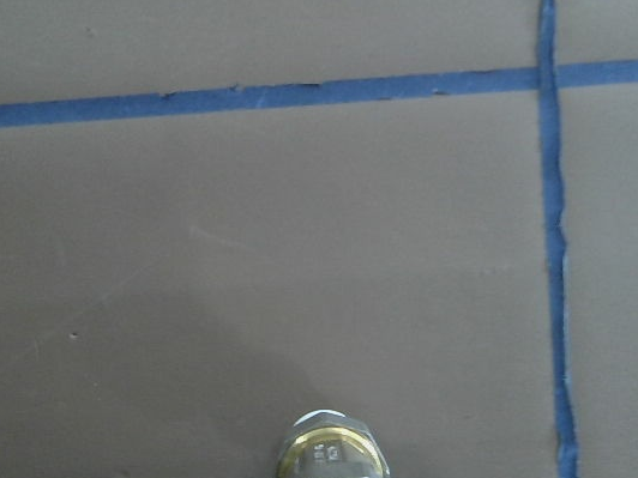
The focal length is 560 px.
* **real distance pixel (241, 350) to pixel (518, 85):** 6.6 inches
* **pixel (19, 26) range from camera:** 9.5 inches
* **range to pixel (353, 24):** 9.8 inches
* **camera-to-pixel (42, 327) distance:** 9.5 inches
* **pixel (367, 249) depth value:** 9.7 inches
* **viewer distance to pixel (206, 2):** 9.7 inches
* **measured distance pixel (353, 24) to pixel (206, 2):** 2.5 inches
